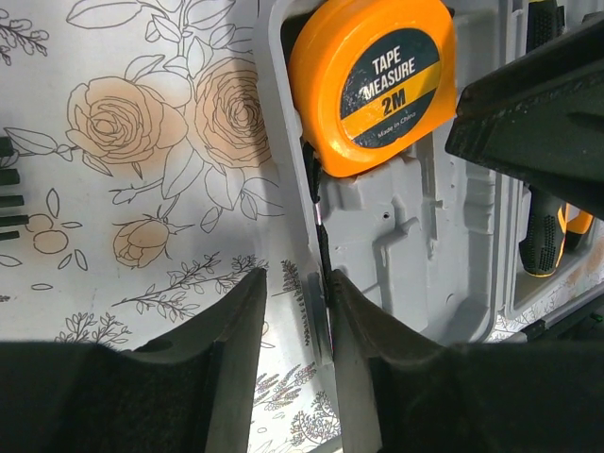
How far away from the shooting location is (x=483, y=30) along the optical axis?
165 millimetres

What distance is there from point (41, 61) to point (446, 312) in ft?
0.756

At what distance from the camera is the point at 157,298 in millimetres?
134

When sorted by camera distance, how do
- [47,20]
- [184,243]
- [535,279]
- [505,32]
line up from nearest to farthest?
[47,20], [184,243], [505,32], [535,279]

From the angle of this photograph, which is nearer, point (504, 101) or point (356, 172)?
point (504, 101)

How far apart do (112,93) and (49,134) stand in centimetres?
2.1

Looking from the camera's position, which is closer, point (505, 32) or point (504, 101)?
point (504, 101)

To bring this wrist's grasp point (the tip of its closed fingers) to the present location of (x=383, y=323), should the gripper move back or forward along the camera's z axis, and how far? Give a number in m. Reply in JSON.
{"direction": "back", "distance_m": 0.059}

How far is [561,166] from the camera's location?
11.3cm

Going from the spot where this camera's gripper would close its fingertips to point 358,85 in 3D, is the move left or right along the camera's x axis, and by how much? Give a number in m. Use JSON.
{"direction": "right", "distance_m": 0.021}

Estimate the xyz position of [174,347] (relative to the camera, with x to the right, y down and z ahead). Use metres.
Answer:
(-0.026, 0.023, 0.073)

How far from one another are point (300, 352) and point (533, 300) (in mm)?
174

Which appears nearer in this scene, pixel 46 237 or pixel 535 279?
pixel 46 237

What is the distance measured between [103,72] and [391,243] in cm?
12.7

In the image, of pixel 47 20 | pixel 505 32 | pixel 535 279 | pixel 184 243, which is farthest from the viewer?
pixel 535 279

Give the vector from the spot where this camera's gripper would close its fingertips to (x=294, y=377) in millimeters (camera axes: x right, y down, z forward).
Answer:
(-1, 55, 33)

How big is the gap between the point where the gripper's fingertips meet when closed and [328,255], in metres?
0.017

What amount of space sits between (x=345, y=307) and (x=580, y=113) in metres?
0.085

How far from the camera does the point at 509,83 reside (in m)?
0.123

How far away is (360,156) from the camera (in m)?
0.134

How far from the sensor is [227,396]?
73 mm

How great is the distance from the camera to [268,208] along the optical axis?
5.84 inches

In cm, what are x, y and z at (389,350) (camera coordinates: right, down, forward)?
(1.7, 2.3, 7.1)

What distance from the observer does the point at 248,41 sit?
0.126 meters

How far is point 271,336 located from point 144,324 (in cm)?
5.7

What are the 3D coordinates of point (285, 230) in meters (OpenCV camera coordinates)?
(-0.008, 0.000, 0.155)

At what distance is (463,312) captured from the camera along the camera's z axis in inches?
9.19
